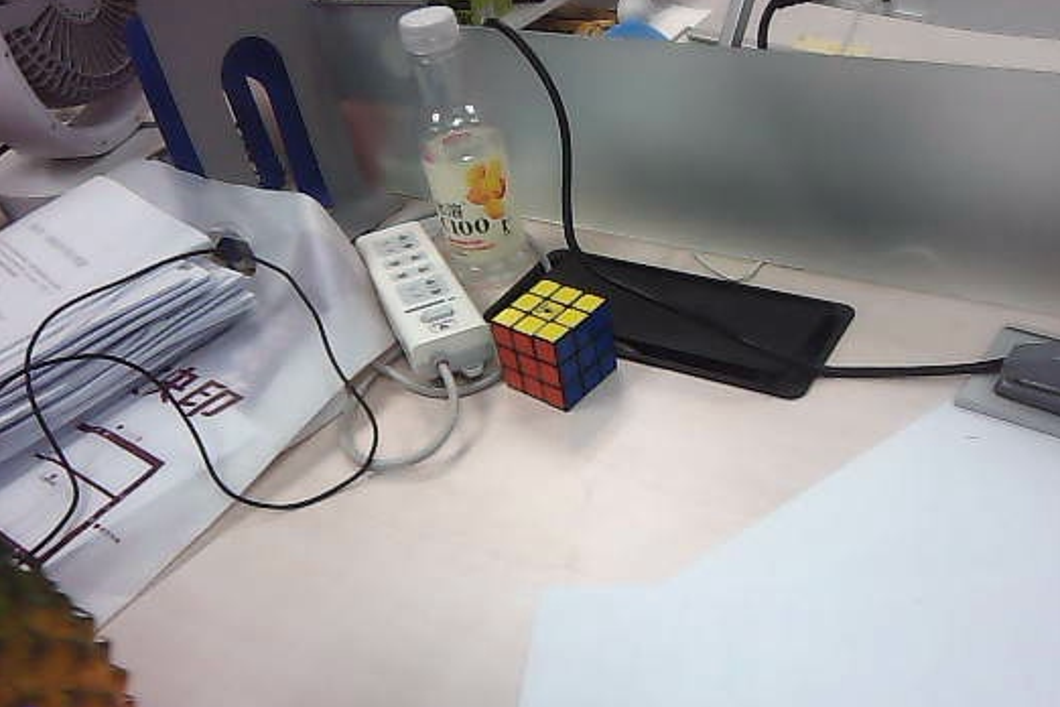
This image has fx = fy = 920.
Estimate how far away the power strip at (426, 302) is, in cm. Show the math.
True span ≈ 5.7 cm
Edges: (390, 319), (461, 287)
Span in pixels = √((461 - 390)² + (319 - 287)²) = 78 px
Depth = focal length × true span / span in pixels = 920 × 5.7 / 78 = 67.2 cm
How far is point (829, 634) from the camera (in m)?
0.470
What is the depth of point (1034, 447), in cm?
55.1
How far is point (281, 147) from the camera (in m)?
0.822
